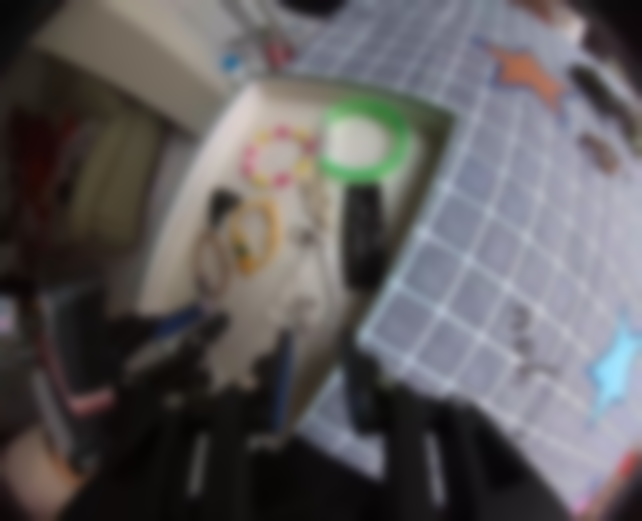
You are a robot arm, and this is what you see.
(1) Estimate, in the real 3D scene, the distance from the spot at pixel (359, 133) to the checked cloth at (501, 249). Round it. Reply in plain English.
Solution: The distance of the spot at pixel (359, 133) from the checked cloth at (501, 249) is about 15 cm.
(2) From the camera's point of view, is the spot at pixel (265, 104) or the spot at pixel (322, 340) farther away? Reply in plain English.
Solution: Between the spot at pixel (265, 104) and the spot at pixel (322, 340), the one that lies farther from the camera is the spot at pixel (265, 104).
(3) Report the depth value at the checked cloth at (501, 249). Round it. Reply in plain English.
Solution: Looking through the camera, the checked cloth at (501, 249) is about 15 cm away.
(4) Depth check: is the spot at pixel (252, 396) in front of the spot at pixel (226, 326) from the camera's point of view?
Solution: Yep.
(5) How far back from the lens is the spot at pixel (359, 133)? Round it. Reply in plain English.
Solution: Along the camera's viewing axis, the spot at pixel (359, 133) is 18 cm out.
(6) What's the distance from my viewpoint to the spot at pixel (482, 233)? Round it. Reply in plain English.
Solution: The distance from the camera to the spot at pixel (482, 233) is 15 cm.
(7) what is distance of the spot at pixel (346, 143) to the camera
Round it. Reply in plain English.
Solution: Relative to the camera, the spot at pixel (346, 143) sits at a depth of 19 cm.
